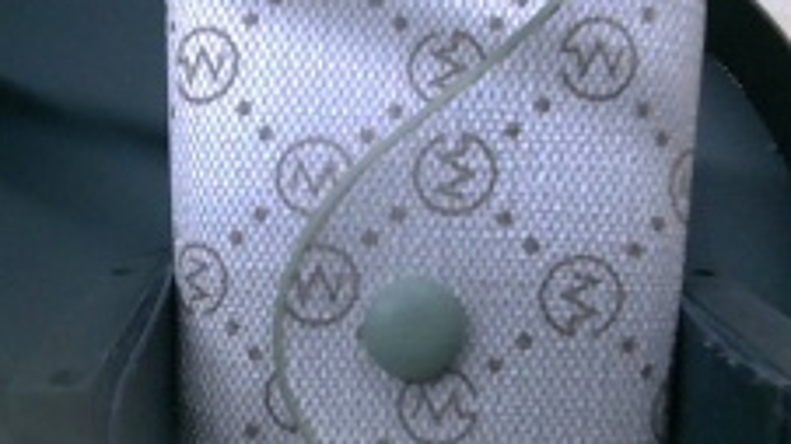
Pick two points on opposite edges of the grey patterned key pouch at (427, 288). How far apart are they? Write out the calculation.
Real size ≈ 5.3 cm
Opposite edges: (178, 285), (675, 292)
Size in pixels = √((675 − 178)² + (292 − 285)²) = 497 px
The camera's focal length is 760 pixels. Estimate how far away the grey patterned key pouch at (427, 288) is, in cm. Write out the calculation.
Distance = focal length × real size / size in pixels = 760 × 5.3 / 497 = 8.1 cm
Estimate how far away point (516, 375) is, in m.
0.079
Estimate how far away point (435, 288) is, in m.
0.078
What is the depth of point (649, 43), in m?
0.074
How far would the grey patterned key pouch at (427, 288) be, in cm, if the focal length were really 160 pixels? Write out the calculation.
Distance = focal length × real size / size in pixels = 160 × 5.3 / 497 = 1.7 cm
